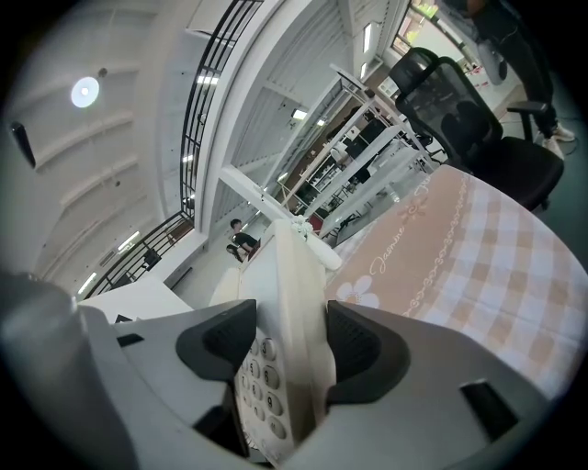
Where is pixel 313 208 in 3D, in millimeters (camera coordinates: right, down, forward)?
(336, -381, 2164)

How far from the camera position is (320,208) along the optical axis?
9.330 feet

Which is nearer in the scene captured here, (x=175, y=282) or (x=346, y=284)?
(x=346, y=284)

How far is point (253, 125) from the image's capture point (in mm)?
2175

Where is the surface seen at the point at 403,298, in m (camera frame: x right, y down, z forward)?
(0.225, 0.134, 0.221)

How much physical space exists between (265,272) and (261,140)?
3.60m

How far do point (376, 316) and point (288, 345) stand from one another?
0.165 ft

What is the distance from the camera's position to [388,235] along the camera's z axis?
1.270 feet

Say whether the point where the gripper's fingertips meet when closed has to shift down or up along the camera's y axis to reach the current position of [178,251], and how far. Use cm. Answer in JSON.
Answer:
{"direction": "down", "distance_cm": 42.6}

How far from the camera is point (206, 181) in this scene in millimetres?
2323

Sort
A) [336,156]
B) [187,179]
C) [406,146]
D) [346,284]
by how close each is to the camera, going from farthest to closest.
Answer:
[187,179], [336,156], [406,146], [346,284]

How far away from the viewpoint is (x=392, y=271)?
0.957 ft

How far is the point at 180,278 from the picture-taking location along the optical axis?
10.827 feet

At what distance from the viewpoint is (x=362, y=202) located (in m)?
1.87

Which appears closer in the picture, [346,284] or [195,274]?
[346,284]

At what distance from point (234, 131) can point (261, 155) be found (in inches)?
76.83

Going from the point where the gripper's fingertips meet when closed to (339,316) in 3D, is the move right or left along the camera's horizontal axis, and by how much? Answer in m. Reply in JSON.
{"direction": "right", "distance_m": 0.035}

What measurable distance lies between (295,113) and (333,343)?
11.173 feet

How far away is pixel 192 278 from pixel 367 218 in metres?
4.88

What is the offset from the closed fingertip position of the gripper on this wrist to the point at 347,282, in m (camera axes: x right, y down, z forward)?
(0.184, 0.106, 0.308)

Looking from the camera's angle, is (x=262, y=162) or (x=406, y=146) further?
(x=262, y=162)

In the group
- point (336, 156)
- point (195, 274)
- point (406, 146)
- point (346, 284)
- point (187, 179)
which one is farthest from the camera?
point (195, 274)

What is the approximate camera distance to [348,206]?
6.941ft

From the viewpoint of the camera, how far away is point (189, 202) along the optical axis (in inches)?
132.87

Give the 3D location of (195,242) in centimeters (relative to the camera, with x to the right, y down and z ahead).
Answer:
(-267.3, 27.6, 336.3)

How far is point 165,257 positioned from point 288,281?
4223 mm

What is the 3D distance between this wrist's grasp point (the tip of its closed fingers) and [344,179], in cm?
190.7
